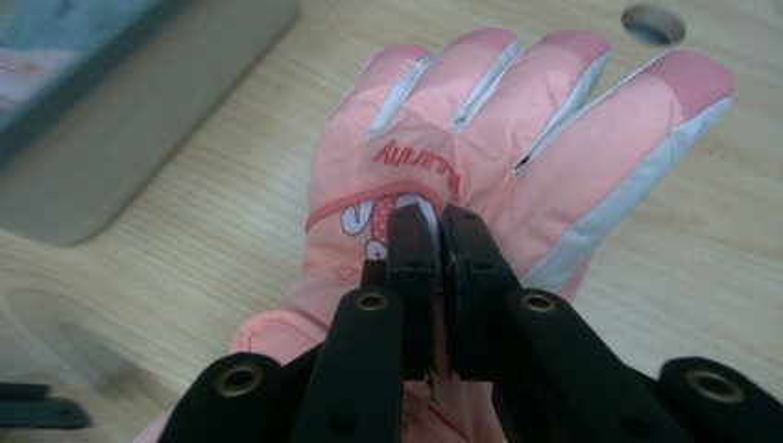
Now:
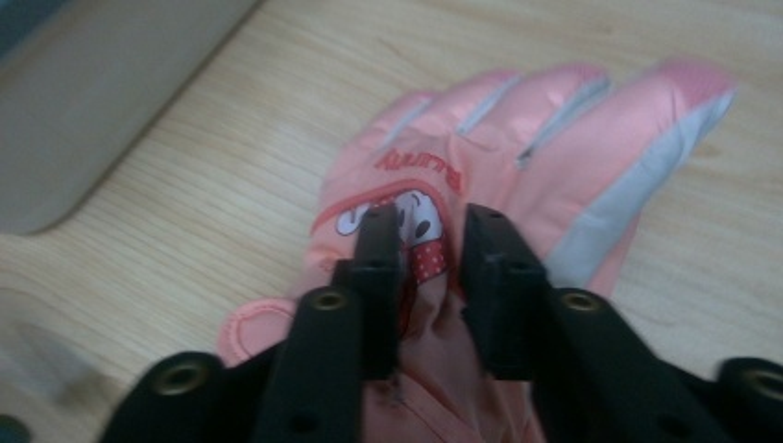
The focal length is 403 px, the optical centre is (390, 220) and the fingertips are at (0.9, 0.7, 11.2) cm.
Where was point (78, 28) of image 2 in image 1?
[132, 74]
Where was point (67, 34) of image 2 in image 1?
[123, 78]
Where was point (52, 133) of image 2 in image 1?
[100, 159]
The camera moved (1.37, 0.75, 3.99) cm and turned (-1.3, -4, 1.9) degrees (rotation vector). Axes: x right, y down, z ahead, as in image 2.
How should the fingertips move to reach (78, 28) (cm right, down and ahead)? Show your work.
In image 1: (132, 74)
Lens distortion: small
Without the rotation = (132, 74) rotated by (1.3, 4, -1.9) degrees = (164, 78)
Parallax in x = 164 - 78 = 86 px
Pixels from centre = 164 - 390 = -226 px
Depth = (focal length * move right - pixels from centre * move ahead) / parallax = (403 * 1.37 - (-226) * 3.99) / 86 = (552.11 - (-901.74)) / 86 = 1453.85 / 86 = 16.9 cm
Right of the camera ≈ -13.2 cm
Down from the camera ≈ -8.2 cm
From the fingertips = (right, down, depth) - fingertips = (-13.2, -8.2, 16.9) - (0.9, 0.7, 11.2) = (-14.1, -8.9, 5.7) cm
Would closing now pinch that exact spot? no
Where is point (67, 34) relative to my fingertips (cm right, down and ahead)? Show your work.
In image 1: (123, 78)
Lens distortion: small
Without the rotation = (123, 78) rotated by (1.3, 4, -1.9) degrees = (155, 82)
Parallax in x = 155 - 67 = 88 px
Pixels from centre = 155 - 390 = -235 px
Depth = (focal length * move right - pixels from centre * move ahead) / parallax = (403 * 1.37 - (-235) * 3.99) / 88 = (552.11 - (-937.65)) / 88 = 1489.76 / 88 = 16.9 cm
Right of the camera ≈ -13.7 cm
Down from the camera ≈ -7.9 cm
From the fingertips = (right, down, depth) - fingertips = (-13.7, -7.9, 16.9) - (0.9, 0.7, 11.2) = (-14.6, -8.6, 5.7) cm
Would closing now pinch that exact spot? no
